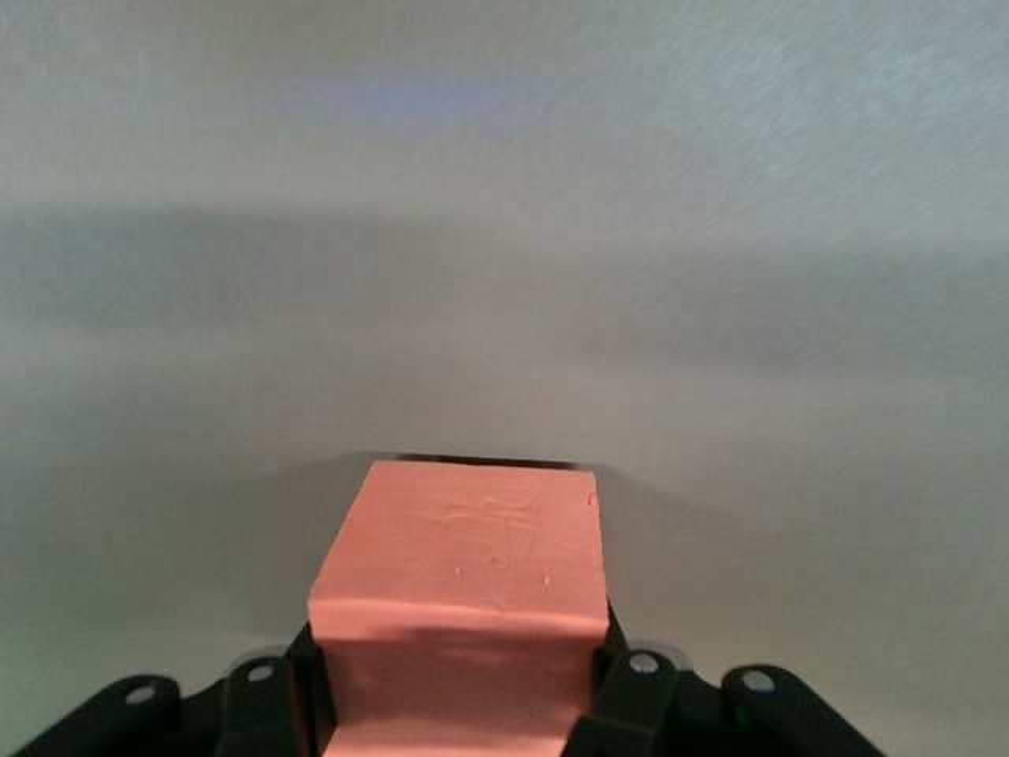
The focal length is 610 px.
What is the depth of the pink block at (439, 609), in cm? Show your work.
Actual span: about 5.8 cm
Opposite edges: (309, 609), (606, 609)
Span in pixels = 606 - 309 = 297 px
Distance from the camera = focal length * actual span / span in pixels = 610 * 5.8 / 297 = 11.9 cm
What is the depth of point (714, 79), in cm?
14.5
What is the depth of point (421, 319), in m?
0.17
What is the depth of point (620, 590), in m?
0.19
